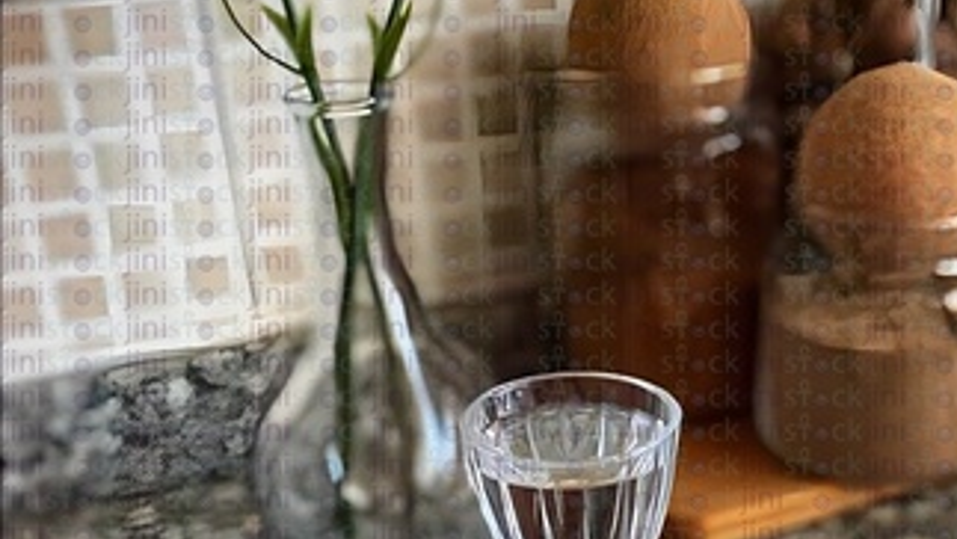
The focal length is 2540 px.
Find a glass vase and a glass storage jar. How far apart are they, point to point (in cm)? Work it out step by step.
Glass vase: at (362, 377), depth ~ 82.7 cm
Glass storage jar: at (656, 232), depth ~ 87.8 cm
Offset in the image plane ~ 10.8 cm
Depth offset = 87.8 - 82.7 = 5.1 cm
Straight-line distance = sqrt(offset in the image plane**2 + depth offset**2) = sqrt(10.8**2 + 5.1**2) = 11.9 cm
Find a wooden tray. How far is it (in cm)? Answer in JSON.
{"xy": [774, 490], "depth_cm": 88.3}
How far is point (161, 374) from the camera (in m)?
0.871
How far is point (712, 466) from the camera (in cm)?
89.0
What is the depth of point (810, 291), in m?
0.872
